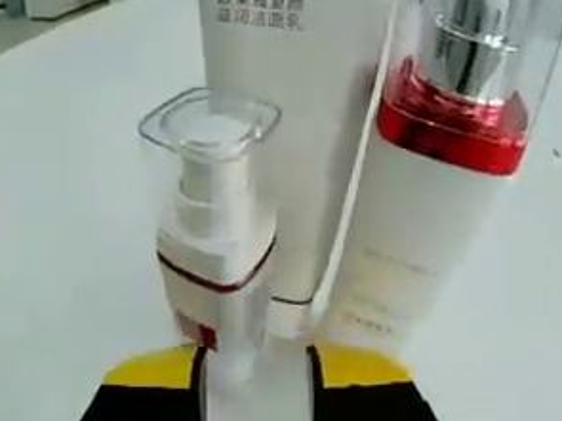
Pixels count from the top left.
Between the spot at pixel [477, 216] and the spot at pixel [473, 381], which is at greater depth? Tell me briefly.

The spot at pixel [473, 381], it's more distant.

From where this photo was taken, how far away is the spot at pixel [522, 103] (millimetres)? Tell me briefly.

Around 78 mm.

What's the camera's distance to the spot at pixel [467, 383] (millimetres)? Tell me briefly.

Close to 168 mm.

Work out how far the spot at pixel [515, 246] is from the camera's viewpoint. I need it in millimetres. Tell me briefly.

The depth is 236 mm.

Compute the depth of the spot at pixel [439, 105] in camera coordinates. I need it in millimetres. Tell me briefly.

Somewhere near 82 mm.

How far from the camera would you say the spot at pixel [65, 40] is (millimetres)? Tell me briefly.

Approximately 463 mm.

